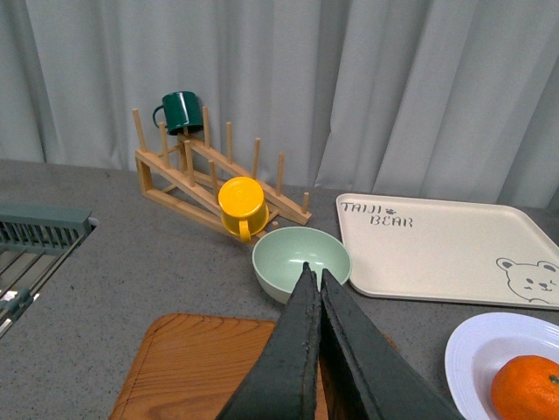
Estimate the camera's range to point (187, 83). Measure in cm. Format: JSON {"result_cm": 67.5}
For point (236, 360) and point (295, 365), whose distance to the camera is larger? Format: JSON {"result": "point (236, 360)"}
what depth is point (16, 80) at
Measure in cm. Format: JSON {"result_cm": 68.1}
